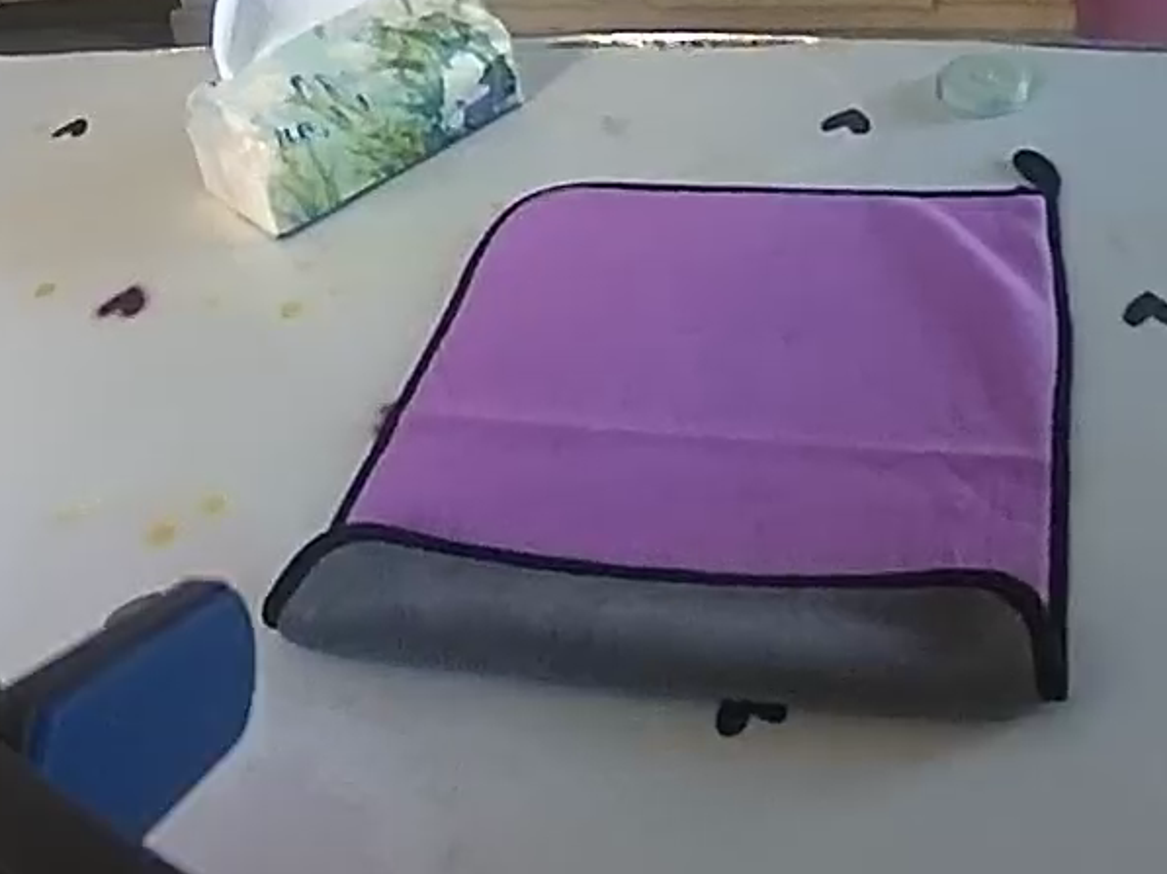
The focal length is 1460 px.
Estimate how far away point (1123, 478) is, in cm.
57.0
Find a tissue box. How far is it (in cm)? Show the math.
Location: (407, 71)
Opposite edges: (206, 181), (499, 23)
Span in the image = sqrt((499 - 206)^2 + (181 - 23)^2) = 333 px
True span: about 18.7 cm
Depth = focal length * true span / span in the image = 1460 * 18.7 / 333 = 82.0 cm
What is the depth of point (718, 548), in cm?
55.6
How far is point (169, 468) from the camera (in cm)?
62.1
